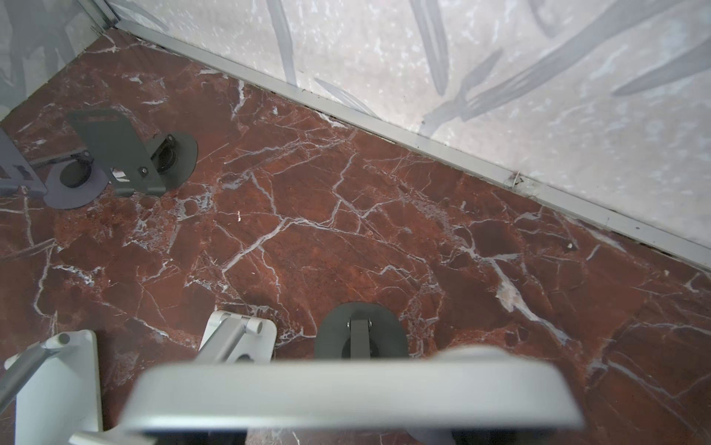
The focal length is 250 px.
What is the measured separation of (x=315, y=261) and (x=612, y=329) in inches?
10.58

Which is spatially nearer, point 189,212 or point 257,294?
point 257,294

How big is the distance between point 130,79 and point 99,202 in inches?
7.50

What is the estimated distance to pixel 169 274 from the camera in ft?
0.838

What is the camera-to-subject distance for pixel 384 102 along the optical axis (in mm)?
313

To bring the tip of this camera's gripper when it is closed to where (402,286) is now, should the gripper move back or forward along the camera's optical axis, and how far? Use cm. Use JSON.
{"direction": "forward", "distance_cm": 14.3}

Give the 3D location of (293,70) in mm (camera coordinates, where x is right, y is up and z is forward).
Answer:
(-75, 199, 345)

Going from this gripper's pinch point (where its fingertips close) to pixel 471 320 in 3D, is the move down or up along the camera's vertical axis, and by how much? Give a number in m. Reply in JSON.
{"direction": "down", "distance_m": 0.030}

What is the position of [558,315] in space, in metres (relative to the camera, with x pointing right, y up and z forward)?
(0.188, -0.075, 0.221)

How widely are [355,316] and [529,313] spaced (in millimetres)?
156

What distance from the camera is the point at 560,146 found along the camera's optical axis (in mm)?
248

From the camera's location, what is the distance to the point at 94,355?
22.5 cm

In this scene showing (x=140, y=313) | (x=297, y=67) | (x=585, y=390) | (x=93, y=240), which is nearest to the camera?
(x=585, y=390)

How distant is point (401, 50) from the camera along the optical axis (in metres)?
0.252

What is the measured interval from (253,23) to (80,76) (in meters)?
0.290

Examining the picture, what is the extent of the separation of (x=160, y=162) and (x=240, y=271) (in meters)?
0.168

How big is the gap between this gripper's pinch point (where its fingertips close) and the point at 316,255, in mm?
163

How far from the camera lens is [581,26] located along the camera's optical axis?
177mm

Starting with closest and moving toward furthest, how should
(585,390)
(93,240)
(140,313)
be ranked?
(585,390) < (140,313) < (93,240)

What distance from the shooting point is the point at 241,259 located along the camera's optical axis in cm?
25.7

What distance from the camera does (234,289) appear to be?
247 mm

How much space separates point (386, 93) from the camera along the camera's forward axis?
0.302m

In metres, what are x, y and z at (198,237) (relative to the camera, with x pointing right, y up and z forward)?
(-0.161, -0.013, 0.269)

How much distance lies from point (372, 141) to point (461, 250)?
0.498 ft

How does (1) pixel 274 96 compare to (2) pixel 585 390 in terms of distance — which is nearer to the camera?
(2) pixel 585 390

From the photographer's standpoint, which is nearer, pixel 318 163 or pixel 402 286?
pixel 402 286

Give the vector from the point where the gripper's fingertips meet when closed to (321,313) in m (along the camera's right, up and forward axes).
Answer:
(-0.025, -0.027, 0.138)
